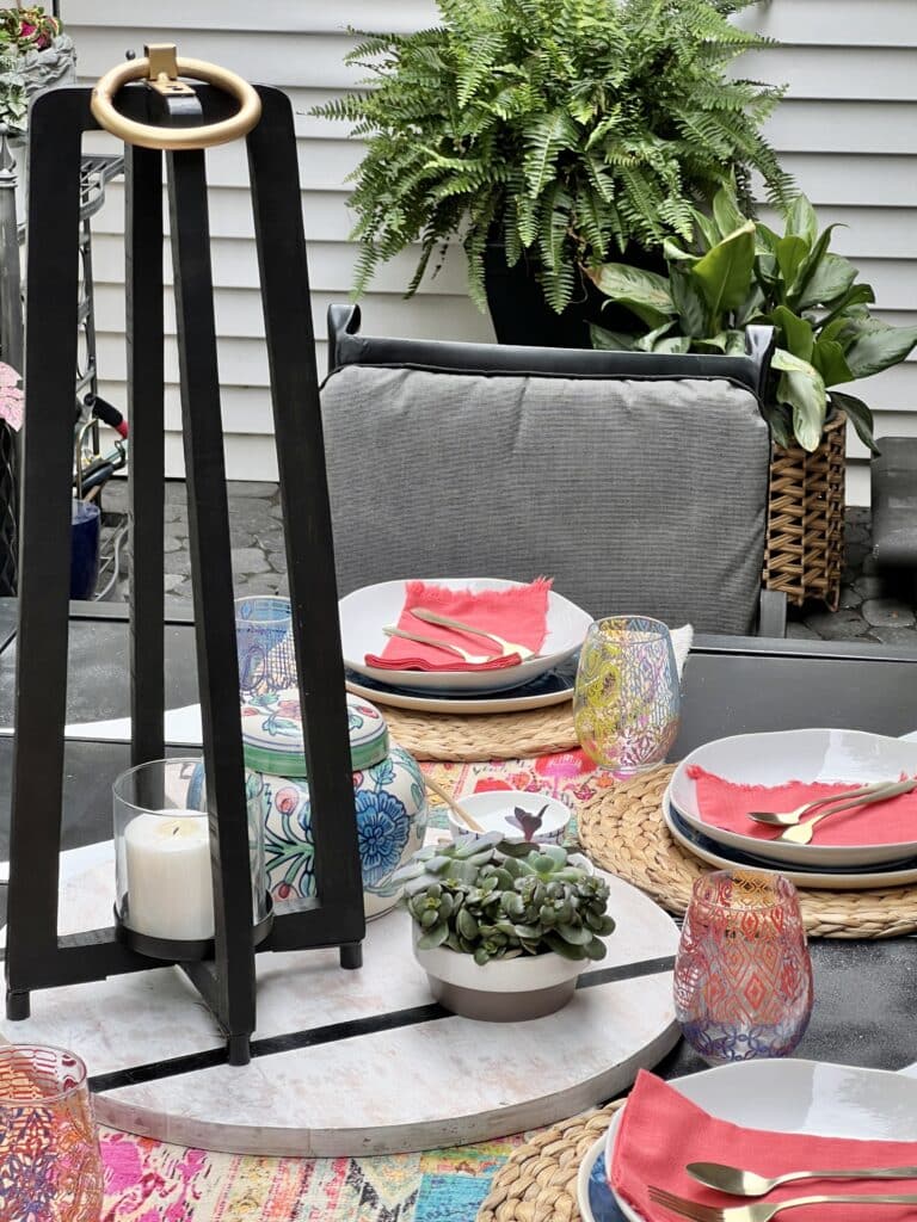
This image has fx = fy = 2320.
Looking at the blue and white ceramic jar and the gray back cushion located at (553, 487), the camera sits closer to the blue and white ceramic jar.
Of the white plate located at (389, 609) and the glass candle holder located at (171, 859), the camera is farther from the white plate.
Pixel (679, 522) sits 253 centimetres from the camera.
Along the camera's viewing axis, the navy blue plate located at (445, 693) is 205 centimetres out.
